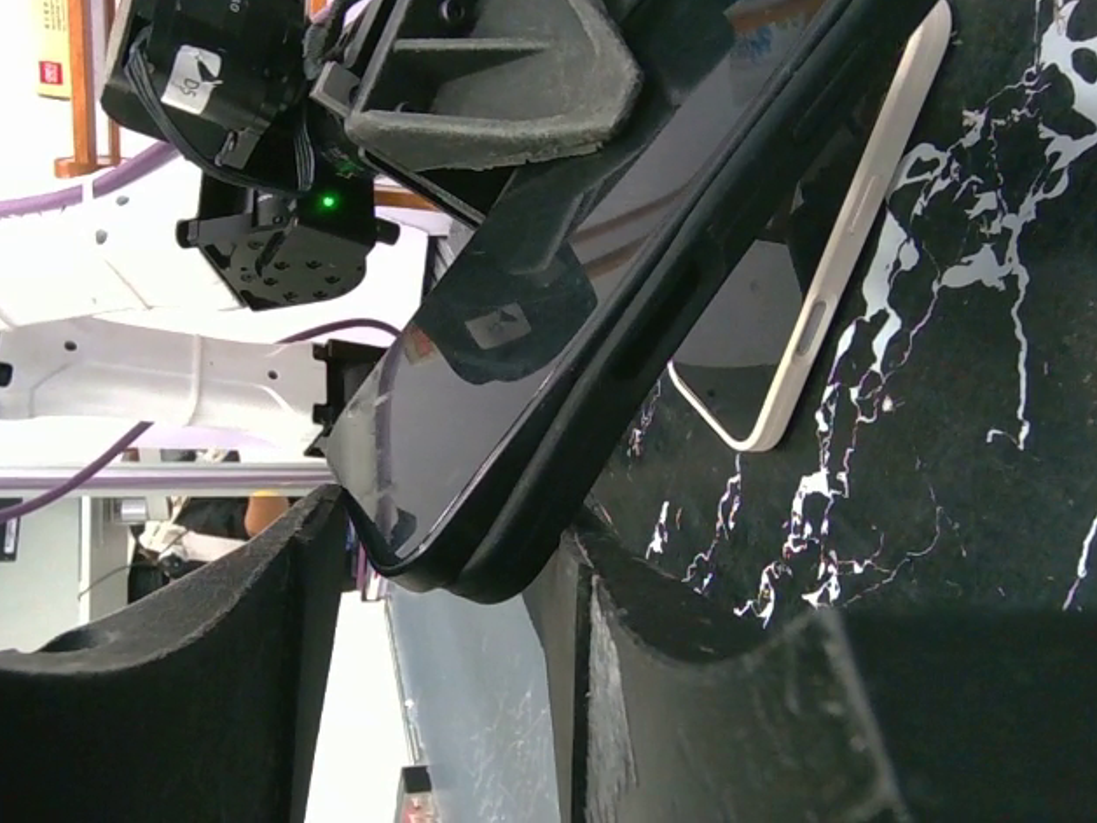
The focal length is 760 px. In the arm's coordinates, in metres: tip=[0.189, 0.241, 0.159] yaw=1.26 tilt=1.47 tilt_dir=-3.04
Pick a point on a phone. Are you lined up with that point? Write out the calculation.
Phone: at (491, 408)
Going straight down, the gripper lands at: (1005, 519)
Gap right in the picture ≈ 0.021 m (as if seen from straight overhead; perspective puts the point's pixel left of the landing spot)
Gap up in the picture ≈ 0.013 m
Picture right, in the arm's axes = (cos(yaw), sin(yaw)) = (cos(1.26), sin(1.26)) = (0.306, 0.952)
Picture up, in the arm's axes = (-sin(yaw), cos(yaw)) = (-0.952, 0.306)
Move = gap right × picture right + gap up × picture up = 0.021 × (0.306, 0.952) + 0.013 × (-0.952, 0.306) = (-0.006, 0.024) m
Target = tip + move = (0.189, 0.241) + (-0.006, 0.024) = (0.183, 0.265) m
Length of the move = √((-0.006)² + 0.024²) = 0.025 m
Lined up (within 0.02 m)? 0.025 ≥ 0.02, so no
